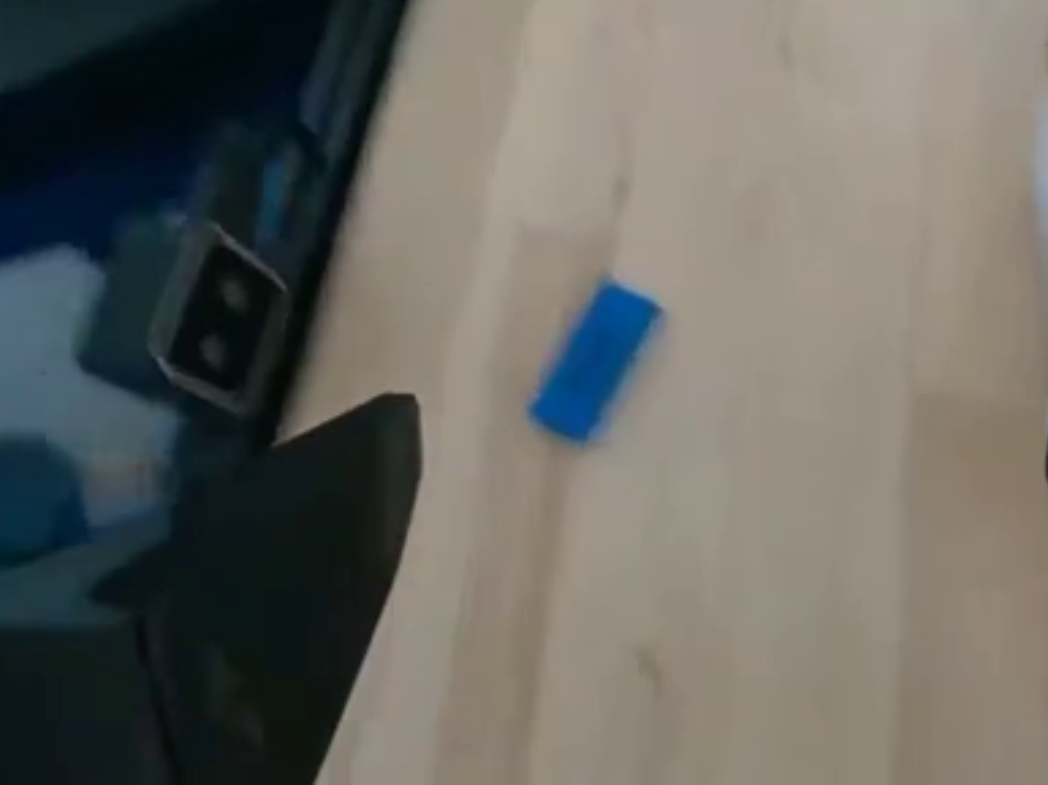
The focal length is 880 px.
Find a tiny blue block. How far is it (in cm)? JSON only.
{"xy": [585, 378], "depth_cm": 26.1}
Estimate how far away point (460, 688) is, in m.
0.234
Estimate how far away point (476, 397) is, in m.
0.267
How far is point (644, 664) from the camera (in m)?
0.232
